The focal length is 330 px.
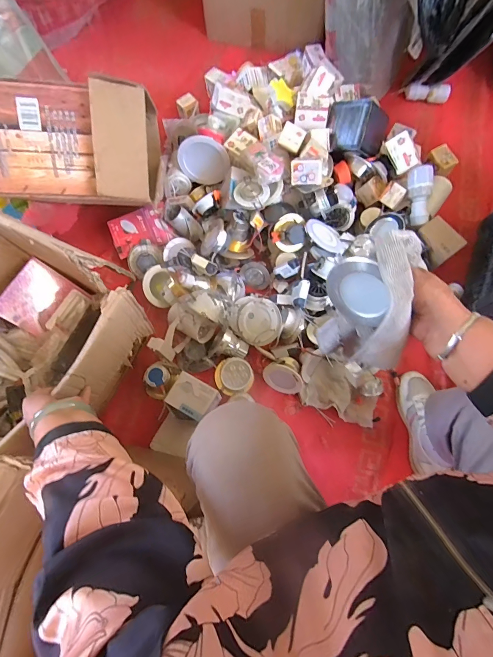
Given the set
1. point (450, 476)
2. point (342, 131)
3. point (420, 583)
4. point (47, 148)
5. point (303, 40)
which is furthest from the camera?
point (303, 40)

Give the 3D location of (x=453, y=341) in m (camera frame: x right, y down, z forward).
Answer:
(0.223, 0.016, 0.361)

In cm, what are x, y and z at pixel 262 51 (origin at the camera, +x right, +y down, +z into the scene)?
(5.6, -97.8, 123.2)

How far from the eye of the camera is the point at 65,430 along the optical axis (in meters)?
0.382

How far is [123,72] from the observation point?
1276 millimetres

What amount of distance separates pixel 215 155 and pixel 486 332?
2.615 feet

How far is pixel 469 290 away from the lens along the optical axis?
91.5 centimetres

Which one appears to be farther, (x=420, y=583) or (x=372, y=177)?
(x=372, y=177)

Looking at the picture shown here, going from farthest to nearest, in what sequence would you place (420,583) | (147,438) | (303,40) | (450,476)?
1. (303,40)
2. (147,438)
3. (450,476)
4. (420,583)

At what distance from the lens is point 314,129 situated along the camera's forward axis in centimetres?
91.2

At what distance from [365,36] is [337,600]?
1.288 meters

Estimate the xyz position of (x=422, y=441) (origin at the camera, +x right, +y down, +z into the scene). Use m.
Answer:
(0.381, 0.247, 0.718)

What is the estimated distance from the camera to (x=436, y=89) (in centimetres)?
114.3

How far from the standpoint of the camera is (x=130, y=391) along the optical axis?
2.748 feet

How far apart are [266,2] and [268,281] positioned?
0.941m

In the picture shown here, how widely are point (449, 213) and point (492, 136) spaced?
36.3cm

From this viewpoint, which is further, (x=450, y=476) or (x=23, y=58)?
(x=23, y=58)

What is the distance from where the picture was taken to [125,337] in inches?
24.10

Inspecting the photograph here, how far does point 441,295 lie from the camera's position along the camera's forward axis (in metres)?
0.372

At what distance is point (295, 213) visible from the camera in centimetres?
84.9

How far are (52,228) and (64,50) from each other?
85.5 cm

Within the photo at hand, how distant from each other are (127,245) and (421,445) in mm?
874

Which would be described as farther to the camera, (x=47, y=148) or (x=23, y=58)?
(x=23, y=58)
